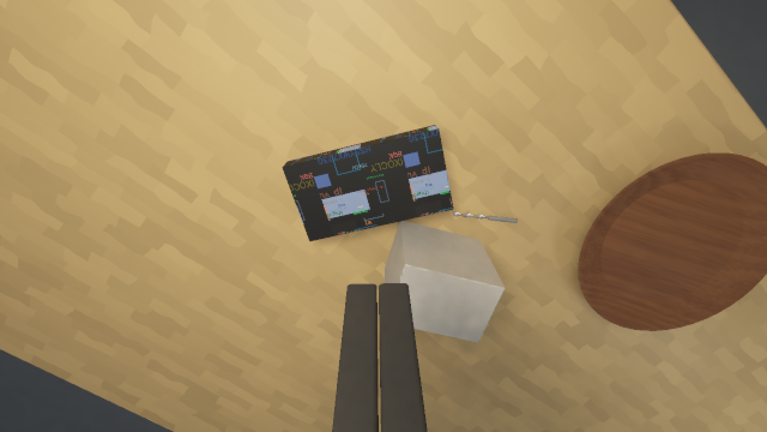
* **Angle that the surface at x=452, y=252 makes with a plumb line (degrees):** 0°
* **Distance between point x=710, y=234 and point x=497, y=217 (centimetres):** 18.9 centimeters
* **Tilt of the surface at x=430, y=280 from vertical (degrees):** 90°
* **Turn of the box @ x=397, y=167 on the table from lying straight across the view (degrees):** 14°
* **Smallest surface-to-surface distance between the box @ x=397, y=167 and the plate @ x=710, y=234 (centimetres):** 11.6 centimeters
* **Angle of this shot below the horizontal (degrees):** 66°
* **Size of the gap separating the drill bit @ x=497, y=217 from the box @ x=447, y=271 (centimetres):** 1.6 centimeters
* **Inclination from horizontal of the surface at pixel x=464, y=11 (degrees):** 0°
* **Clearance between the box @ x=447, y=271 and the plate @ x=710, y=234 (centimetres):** 8.3 centimeters
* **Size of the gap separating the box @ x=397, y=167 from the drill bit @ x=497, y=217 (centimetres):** 1.0 centimeters
